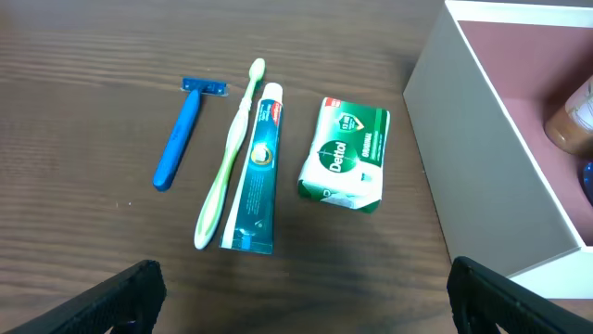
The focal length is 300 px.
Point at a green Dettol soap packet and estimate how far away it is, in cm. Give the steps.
Pixel: (340, 179)
Opposite edges: (311, 147), (383, 162)
Apparent size = sqrt((383 - 311)^2 + (162 - 147)^2) = 74 px
Physical size ≈ 5.1 cm
Distance from the camera = focal length * physical size / apparent size = 300 * 5.1 / 74 = 20.7 cm
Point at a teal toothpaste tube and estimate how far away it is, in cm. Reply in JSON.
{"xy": [247, 236], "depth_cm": 19.7}
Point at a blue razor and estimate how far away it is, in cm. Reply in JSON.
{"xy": [198, 86], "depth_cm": 27.4}
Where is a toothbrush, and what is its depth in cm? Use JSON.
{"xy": [208, 218], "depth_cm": 20.2}
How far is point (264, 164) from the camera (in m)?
0.221
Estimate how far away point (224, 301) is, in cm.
18.2
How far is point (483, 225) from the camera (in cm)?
17.2
